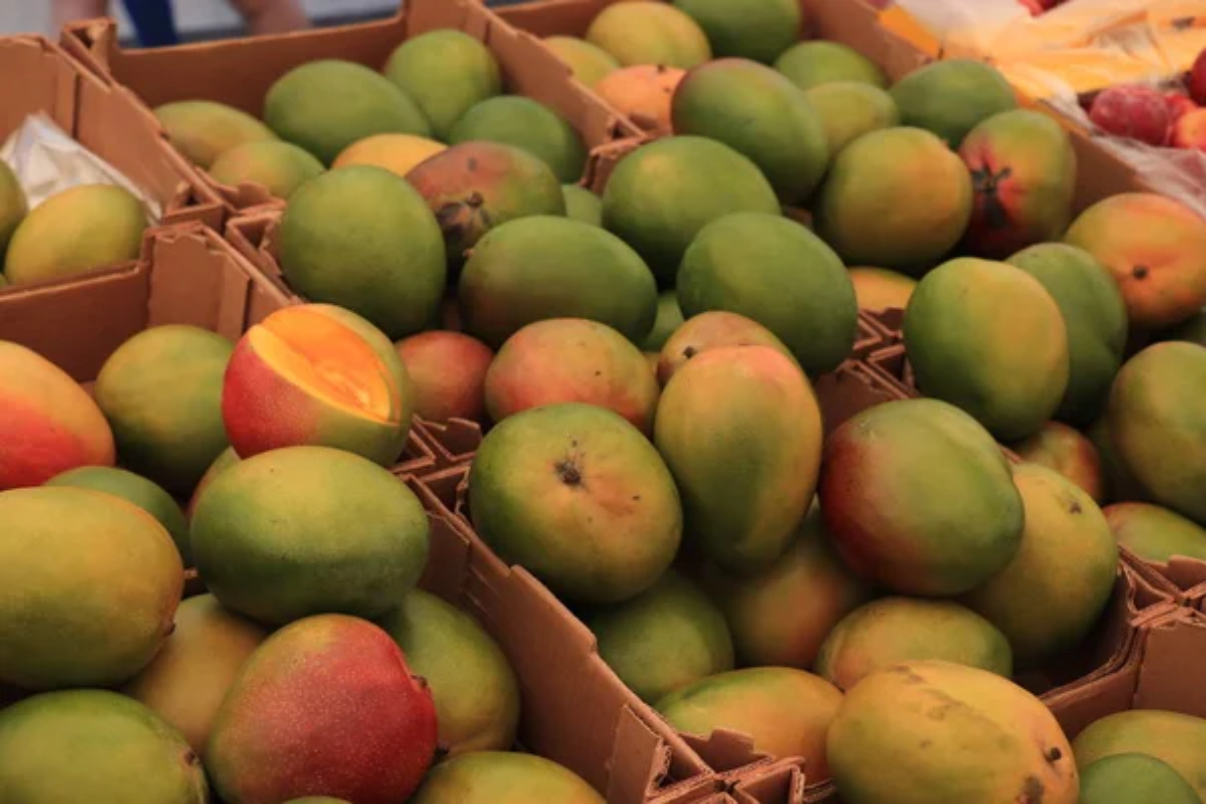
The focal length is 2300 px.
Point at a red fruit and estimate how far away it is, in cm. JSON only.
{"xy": [1132, 113], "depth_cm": 177.8}
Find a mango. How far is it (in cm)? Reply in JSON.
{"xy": [308, 535], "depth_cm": 106.7}
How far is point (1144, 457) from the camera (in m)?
1.35
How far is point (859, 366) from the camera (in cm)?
136.9
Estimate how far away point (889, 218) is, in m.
1.48
